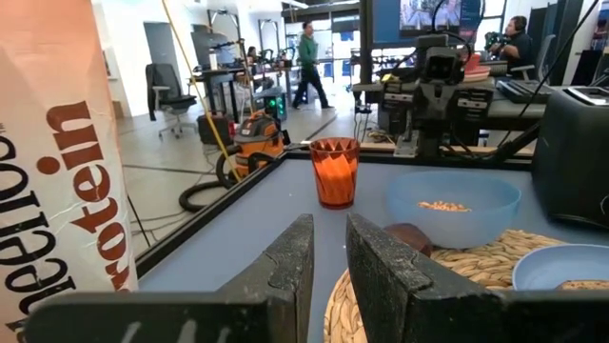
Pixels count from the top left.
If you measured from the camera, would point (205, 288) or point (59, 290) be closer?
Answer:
Point (59, 290) is closer to the camera.
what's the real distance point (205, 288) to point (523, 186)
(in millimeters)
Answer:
The distance is about 586 mm.
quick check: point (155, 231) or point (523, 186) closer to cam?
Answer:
Point (523, 186) is nearer.
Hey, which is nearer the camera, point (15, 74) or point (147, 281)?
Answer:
That would be point (15, 74).
